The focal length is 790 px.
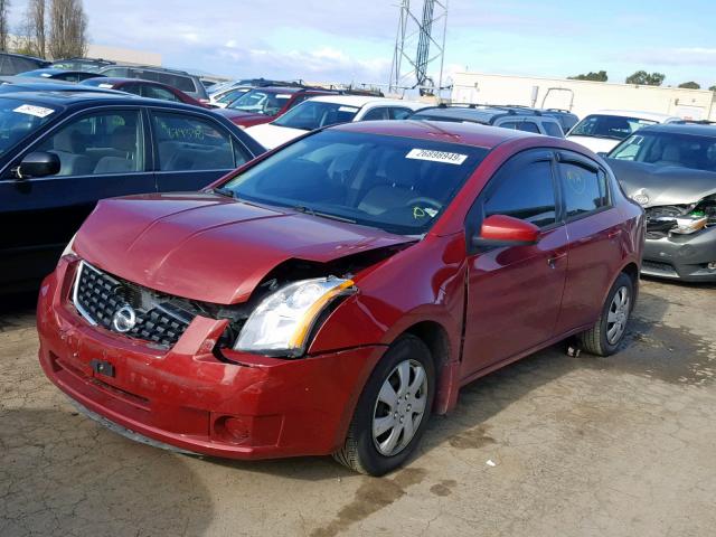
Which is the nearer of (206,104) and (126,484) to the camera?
(126,484)

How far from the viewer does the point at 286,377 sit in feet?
10.6

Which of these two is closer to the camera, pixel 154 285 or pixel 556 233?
pixel 154 285

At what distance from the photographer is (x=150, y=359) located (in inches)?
130

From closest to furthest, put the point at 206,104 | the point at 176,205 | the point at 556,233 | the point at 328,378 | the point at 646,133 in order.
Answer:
the point at 328,378 → the point at 176,205 → the point at 556,233 → the point at 646,133 → the point at 206,104

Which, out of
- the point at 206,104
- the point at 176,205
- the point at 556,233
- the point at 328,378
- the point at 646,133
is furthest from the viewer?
the point at 206,104

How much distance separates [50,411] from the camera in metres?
4.23

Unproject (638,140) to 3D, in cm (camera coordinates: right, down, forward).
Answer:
(394, -180, 1112)

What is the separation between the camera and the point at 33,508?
3309mm

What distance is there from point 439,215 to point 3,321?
3303 millimetres

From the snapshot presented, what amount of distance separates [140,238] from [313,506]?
1457 millimetres

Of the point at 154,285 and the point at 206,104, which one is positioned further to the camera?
the point at 206,104

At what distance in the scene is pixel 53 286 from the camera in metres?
3.95

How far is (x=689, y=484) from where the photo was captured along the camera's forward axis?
418cm

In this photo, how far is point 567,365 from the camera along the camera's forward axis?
5.94 m

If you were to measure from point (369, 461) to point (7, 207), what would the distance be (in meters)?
3.10

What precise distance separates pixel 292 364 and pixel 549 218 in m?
2.45

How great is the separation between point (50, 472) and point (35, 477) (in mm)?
71

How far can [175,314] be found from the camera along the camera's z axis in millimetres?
3418

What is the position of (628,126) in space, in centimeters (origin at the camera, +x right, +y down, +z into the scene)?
(535, -280, 1566)

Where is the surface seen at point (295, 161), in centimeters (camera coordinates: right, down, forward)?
(-39, -68, 501)

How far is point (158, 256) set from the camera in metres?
3.53

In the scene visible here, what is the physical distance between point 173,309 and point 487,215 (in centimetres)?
185
